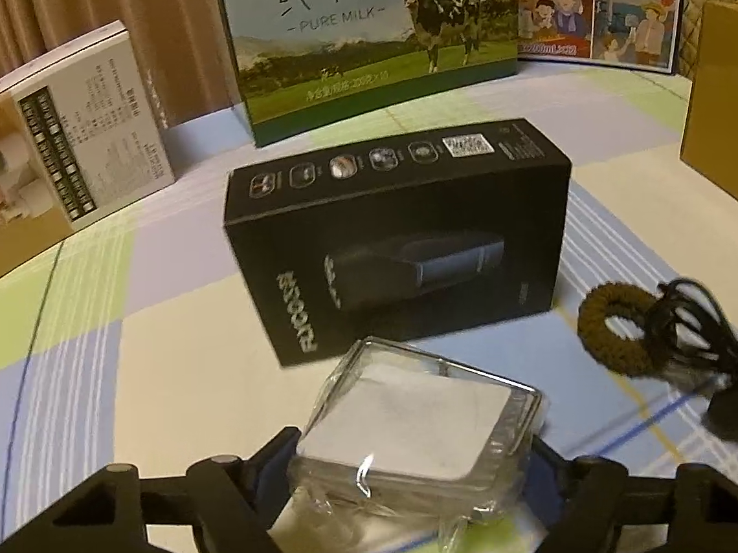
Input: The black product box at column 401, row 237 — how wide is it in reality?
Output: 8.5 cm, roughly.
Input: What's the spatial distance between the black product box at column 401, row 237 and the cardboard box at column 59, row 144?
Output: 28.3 cm or so.
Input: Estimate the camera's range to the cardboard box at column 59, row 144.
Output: About 26.4 cm from the camera.
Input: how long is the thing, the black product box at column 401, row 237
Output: Somewhere around 12.4 cm.
